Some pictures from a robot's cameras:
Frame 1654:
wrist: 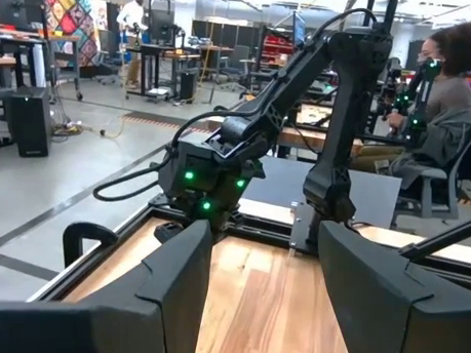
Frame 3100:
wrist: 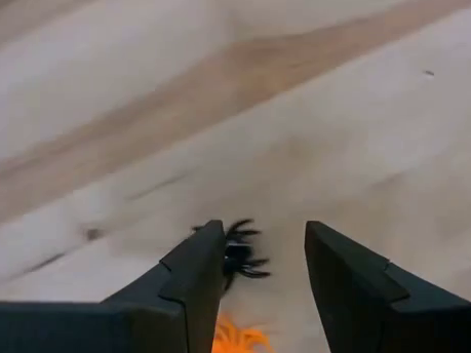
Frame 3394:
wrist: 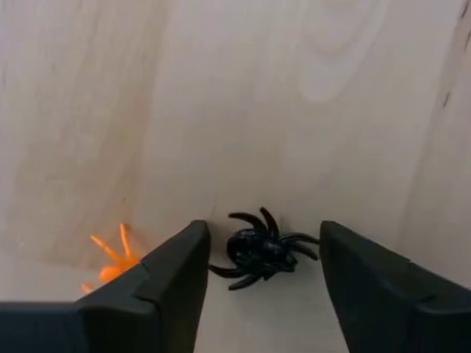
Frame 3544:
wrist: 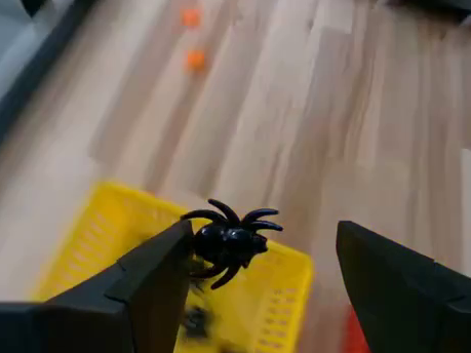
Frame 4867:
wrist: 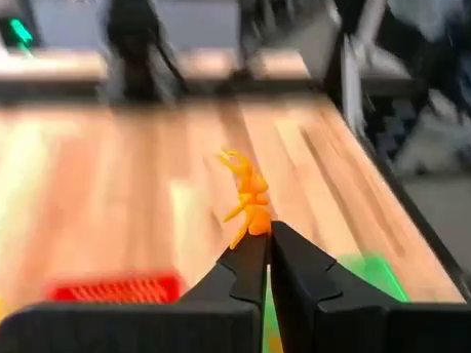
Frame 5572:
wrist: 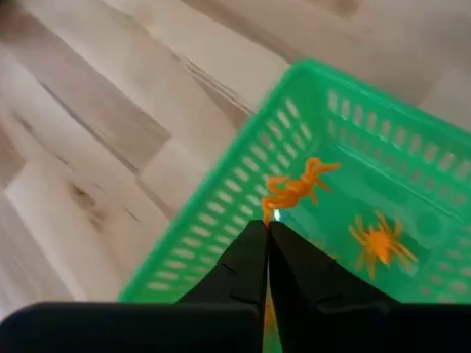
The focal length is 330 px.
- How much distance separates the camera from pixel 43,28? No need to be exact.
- 1 foot
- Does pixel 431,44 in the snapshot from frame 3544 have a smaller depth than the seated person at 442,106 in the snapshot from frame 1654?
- yes
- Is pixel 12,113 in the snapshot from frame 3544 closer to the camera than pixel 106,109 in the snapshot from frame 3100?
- no
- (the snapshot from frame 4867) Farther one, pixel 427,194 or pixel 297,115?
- pixel 427,194
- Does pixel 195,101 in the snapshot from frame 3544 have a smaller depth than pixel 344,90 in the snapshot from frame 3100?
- no
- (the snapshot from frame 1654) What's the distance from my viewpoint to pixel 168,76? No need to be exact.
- 20 feet
